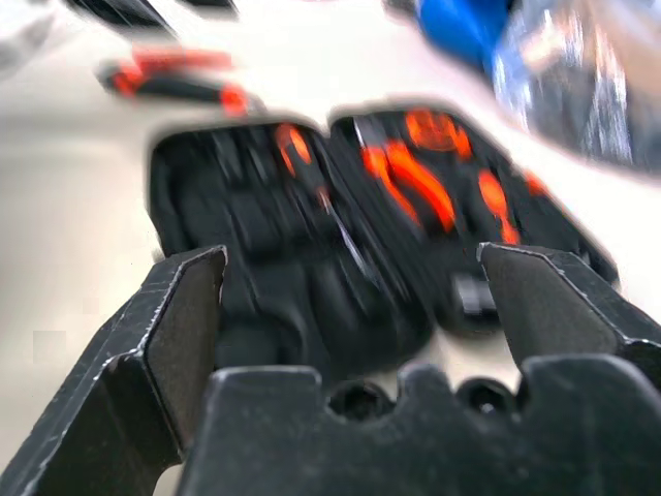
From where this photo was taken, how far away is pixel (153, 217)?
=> The camera is 26.8 cm from pixel (153, 217).
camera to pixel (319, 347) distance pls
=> 21.5 cm from the camera.
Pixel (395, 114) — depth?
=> 38.6 cm or so.
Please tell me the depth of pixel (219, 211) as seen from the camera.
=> It's 27.9 cm away.
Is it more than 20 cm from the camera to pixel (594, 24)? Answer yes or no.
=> yes
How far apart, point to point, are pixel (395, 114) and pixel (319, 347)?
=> Around 25.6 cm.
